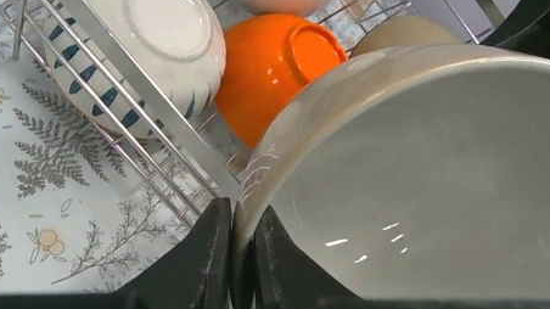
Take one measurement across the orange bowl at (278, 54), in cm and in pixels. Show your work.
Actual span ≈ 8.8 cm
Edges: (219, 107), (311, 22)
Apparent span = sqrt((311 - 219)^2 + (107 - 22)^2) = 125 px
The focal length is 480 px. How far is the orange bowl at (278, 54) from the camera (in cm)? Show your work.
Depth = focal length * actual span / apparent span = 480 * 8.8 / 125 = 33.8 cm
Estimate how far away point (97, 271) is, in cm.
27.7
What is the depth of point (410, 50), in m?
0.122
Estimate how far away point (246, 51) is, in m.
0.325
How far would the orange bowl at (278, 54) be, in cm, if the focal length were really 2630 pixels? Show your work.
Depth = focal length * actual span / apparent span = 2630 * 8.8 / 125 = 185.2 cm
